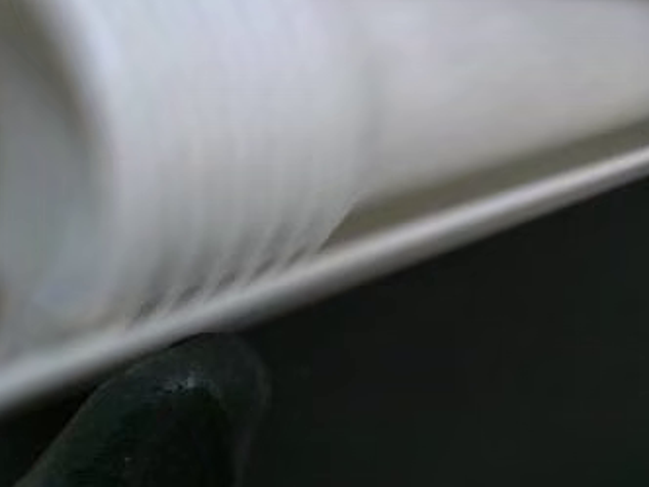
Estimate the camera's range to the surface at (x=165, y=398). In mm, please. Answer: 79 mm
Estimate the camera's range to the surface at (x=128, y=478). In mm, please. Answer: 72 mm
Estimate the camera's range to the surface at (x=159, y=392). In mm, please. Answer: 79 mm
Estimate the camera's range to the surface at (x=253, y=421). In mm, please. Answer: 93 mm
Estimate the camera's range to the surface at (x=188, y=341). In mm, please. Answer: 91 mm
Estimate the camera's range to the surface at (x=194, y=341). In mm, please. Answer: 90 mm
